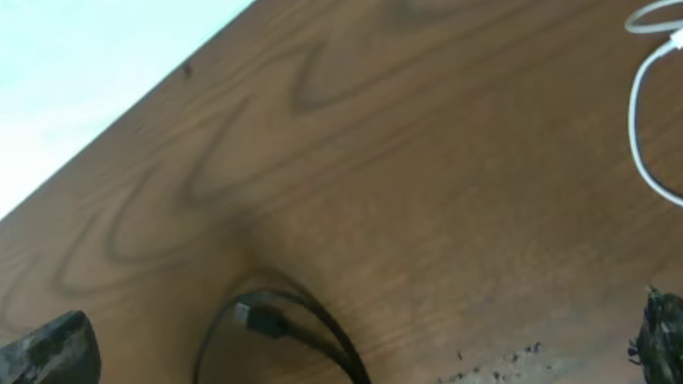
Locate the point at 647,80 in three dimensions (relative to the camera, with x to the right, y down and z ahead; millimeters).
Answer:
(156, -56, 268)

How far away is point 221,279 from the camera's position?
0.423 meters

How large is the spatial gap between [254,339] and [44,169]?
0.297m

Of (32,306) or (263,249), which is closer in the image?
(263,249)

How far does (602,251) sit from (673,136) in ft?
0.221

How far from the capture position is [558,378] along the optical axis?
0.290 m

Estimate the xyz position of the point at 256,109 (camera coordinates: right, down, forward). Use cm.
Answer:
(-6.4, -6.3, 40.9)

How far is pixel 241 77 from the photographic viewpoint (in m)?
0.418

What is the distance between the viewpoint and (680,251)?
0.854 ft

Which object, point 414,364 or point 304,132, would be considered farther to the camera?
point 304,132

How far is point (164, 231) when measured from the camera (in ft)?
1.507

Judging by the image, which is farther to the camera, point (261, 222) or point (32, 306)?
point (32, 306)

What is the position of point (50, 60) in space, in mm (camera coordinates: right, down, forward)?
(-213, -97, 396)

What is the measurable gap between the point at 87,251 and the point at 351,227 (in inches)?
11.53

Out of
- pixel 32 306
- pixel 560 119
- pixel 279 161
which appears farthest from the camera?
pixel 32 306

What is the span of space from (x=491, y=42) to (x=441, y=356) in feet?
0.616

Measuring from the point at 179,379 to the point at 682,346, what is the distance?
0.424m

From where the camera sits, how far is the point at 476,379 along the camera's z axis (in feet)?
1.029

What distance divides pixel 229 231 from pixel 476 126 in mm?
207

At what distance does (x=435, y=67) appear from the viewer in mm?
331

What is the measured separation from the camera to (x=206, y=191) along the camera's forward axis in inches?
17.12

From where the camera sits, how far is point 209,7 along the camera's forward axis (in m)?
0.402

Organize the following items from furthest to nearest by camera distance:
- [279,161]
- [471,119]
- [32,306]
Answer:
[32,306]
[279,161]
[471,119]
